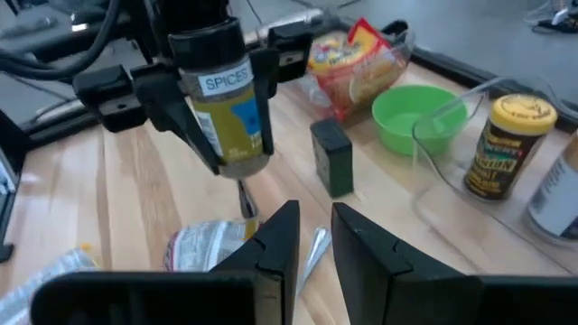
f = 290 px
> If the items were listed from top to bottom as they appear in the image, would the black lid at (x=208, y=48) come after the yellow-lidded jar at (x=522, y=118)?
No.
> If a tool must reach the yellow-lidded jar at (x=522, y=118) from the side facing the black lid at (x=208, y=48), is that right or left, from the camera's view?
Left.
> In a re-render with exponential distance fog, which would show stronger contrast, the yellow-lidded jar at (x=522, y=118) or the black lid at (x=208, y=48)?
The black lid.
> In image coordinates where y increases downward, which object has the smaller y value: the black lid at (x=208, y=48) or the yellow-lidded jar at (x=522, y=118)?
The black lid.
